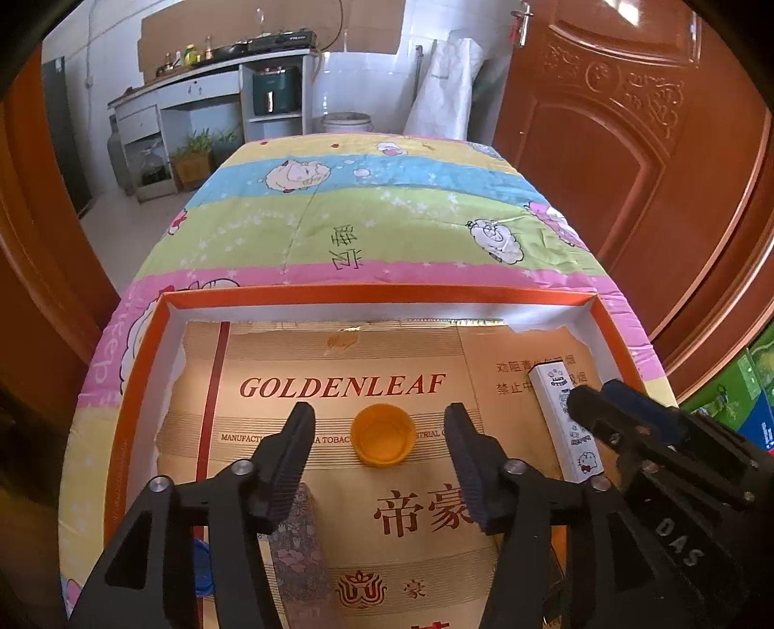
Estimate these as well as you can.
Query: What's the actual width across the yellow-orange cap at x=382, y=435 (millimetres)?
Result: roughly 31 mm
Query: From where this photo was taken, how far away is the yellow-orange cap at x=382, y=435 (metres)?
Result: roughly 0.14 m
